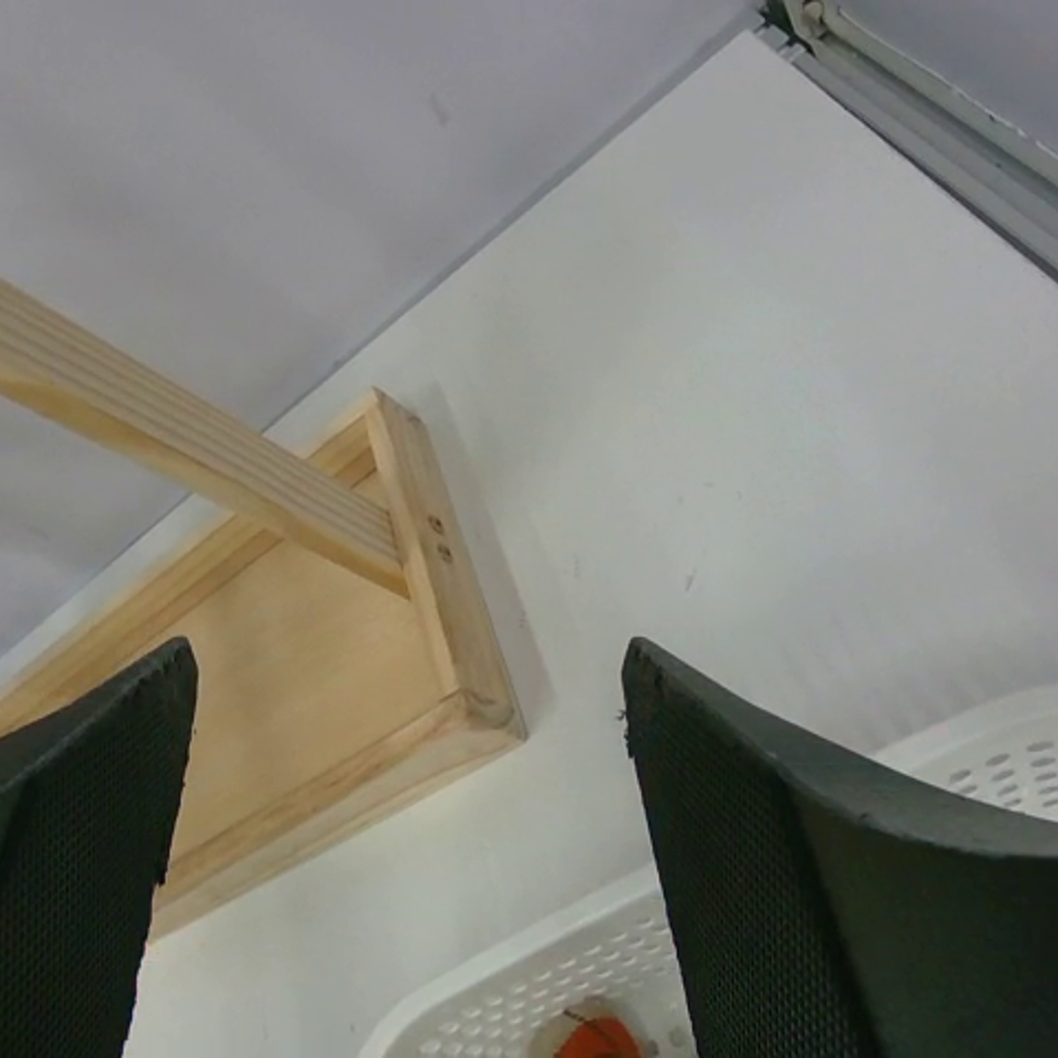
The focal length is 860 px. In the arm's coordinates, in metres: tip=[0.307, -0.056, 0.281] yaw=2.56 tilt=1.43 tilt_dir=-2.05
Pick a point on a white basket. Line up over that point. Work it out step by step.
White basket: at (1041, 750)
Spot straight below the gripper: (836, 855)
Error right in the picture ≈ 0.080 m
Error up in the picture ≈ 0.012 m
Picture right, in the arm's axes = (cos(yaw), sin(yaw)) = (cos(2.56), sin(2.56)) = (-0.836, 0.549)
Picture up, in the arm's axes = (-sin(yaw), cos(yaw)) = (-0.549, -0.836)
Move = error right * picture right + error up * picture up = 0.080 * (-0.836, 0.549) + 0.012 * (-0.549, -0.836) = (-0.073, 0.034) m
New position = tip + move = (0.307, -0.056) + (-0.073, 0.034) = (0.234, -0.022) m
Length of the move = sqrt((-0.073)^2 + 0.034^2) = 0.081 m
Lined up before moving (within 0.02 m)? 0.081 >= 0.02, so no
